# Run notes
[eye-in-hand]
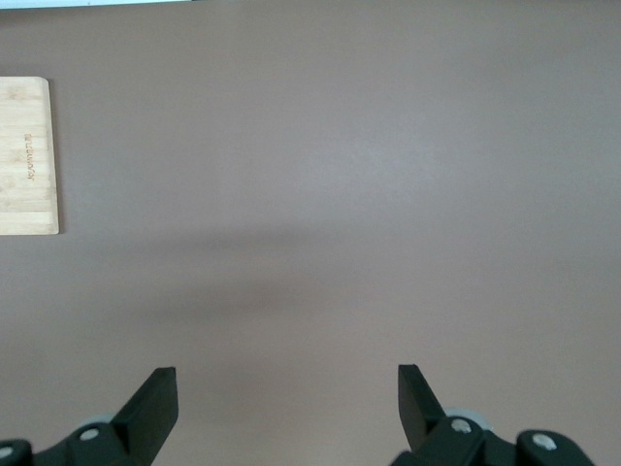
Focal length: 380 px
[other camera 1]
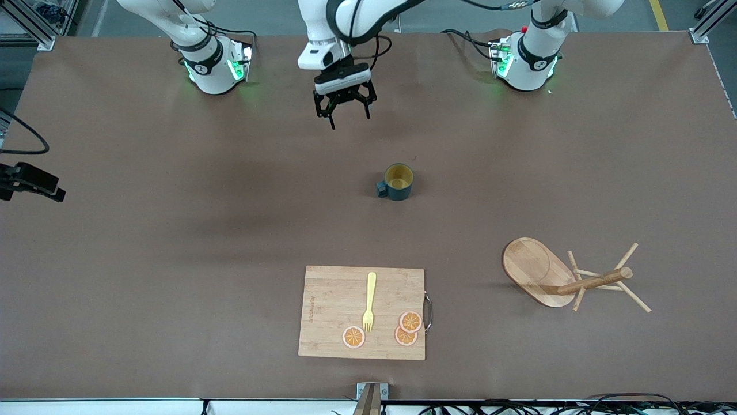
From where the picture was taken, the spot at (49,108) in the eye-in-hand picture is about 23 in away.
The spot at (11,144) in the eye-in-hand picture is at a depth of 23 in.
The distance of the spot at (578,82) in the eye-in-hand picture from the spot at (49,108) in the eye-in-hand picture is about 32 in.
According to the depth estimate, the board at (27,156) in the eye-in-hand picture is 23 in from the camera.
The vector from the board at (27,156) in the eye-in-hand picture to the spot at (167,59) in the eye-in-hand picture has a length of 10 in.
